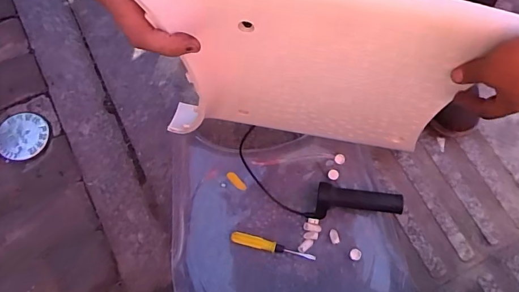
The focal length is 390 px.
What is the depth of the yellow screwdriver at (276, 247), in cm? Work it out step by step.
Edges: (230, 235), (315, 257)
True span across the view: about 15.6 cm
Apparent span = sqrt((315 - 230)^2 + (257 - 235)^2) = 88 px
Depth = focal length * true span / apparent span = 390 * 15.6 / 88 = 69.1 cm
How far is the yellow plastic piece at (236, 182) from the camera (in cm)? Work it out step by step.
Edges: (228, 172), (244, 190)
True span across the view: about 4.6 cm
Apparent span = sqrt((244 - 228)^2 + (190 - 172)^2) = 24 px
Depth = focal length * true span / apparent span = 390 * 4.6 / 24 = 74.7 cm
